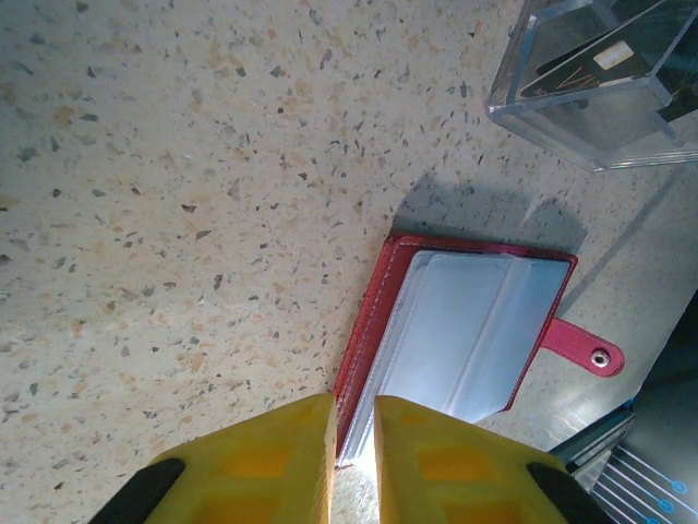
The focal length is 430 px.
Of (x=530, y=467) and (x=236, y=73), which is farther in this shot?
(x=236, y=73)

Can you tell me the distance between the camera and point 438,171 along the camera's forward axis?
14.6cm

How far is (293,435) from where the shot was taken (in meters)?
0.071

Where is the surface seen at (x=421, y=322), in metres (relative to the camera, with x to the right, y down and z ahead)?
(0.027, 0.023, 0.160)

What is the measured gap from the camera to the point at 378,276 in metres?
0.139

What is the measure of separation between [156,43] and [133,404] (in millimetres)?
87

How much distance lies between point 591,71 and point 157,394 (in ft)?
0.519

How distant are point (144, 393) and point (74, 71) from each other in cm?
7.8

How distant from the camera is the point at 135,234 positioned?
0.093 meters

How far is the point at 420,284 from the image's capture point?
5.94 inches

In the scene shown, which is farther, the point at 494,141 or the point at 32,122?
the point at 494,141

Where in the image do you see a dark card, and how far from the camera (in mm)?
(593, 64), 128 mm

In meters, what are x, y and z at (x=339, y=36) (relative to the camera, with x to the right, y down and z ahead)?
(-0.002, -0.055, 0.103)

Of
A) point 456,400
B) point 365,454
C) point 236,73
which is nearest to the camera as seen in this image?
point 236,73

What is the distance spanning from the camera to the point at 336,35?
103mm

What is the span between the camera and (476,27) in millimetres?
129

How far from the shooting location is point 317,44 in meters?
0.101
